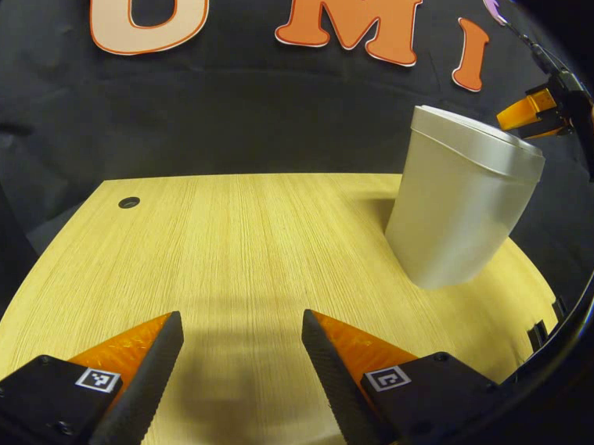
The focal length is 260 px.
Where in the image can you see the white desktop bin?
(462, 208)

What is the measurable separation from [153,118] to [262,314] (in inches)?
19.06

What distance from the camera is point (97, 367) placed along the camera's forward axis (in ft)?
0.20

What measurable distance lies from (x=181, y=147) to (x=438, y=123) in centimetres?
51.9

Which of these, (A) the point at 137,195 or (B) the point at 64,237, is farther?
(A) the point at 137,195

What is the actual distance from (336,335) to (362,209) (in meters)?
0.47

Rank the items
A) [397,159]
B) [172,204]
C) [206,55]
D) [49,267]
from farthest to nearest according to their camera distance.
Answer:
[397,159], [172,204], [206,55], [49,267]

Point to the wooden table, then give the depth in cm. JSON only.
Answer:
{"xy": [228, 251], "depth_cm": 40.8}

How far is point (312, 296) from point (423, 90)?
66.6 centimetres

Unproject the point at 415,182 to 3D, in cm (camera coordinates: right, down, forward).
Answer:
(20.3, -7.1, 38.6)

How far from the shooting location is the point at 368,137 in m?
0.63

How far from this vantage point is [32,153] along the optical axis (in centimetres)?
29.7

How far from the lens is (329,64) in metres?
0.45

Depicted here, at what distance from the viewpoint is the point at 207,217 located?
1.544ft

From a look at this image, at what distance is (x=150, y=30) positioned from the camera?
0.894 ft

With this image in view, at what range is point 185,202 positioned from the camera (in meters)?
0.49

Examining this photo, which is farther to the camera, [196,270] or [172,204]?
[172,204]

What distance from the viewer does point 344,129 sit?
0.59 m

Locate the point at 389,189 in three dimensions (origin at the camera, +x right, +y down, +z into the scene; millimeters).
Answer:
(260, -97, 658)
